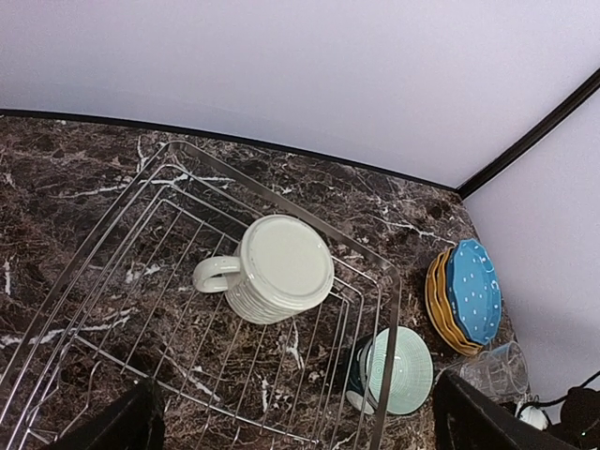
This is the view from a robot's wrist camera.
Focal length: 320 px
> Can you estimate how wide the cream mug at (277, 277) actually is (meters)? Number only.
0.084
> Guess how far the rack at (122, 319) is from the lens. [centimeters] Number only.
30.2
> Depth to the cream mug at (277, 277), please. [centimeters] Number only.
29.2
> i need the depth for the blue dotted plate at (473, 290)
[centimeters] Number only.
51.9
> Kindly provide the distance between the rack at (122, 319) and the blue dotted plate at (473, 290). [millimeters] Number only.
559
